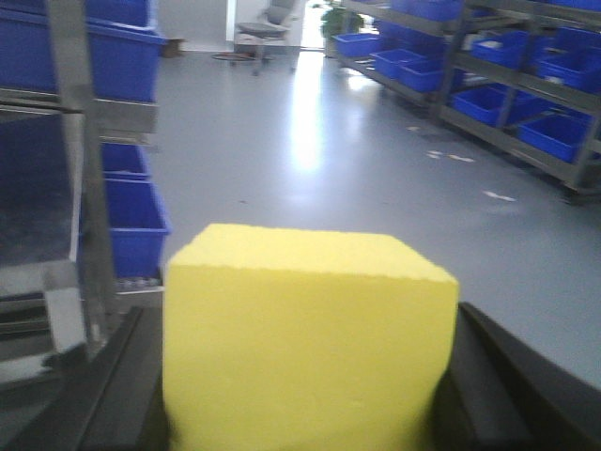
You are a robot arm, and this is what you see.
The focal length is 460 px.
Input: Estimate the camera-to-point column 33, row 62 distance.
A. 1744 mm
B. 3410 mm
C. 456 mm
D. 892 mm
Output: D.
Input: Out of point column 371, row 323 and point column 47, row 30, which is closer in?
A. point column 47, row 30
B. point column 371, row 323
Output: B.
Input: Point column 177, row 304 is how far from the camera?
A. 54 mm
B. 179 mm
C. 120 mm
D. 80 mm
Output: D.
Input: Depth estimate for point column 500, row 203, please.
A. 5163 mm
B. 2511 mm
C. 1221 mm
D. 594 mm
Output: B.
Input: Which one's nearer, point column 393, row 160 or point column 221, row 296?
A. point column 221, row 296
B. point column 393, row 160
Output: A.
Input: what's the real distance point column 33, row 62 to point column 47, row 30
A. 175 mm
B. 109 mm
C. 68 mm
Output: C.
